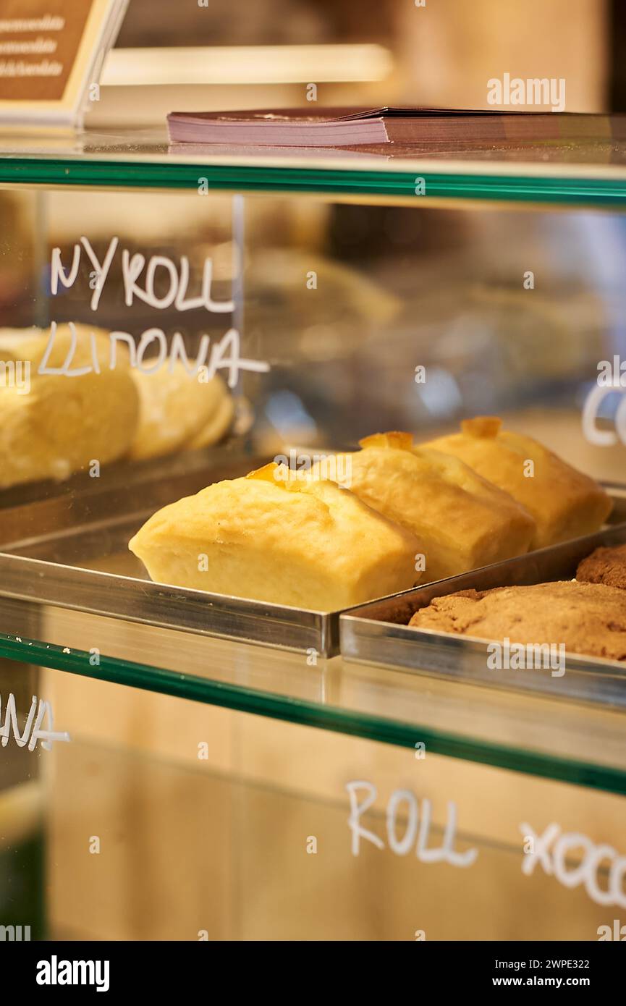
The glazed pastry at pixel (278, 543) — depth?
91.3 cm.
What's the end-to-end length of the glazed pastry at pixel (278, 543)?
14.0 cm.
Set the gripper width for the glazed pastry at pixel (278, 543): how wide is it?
6.8 cm.
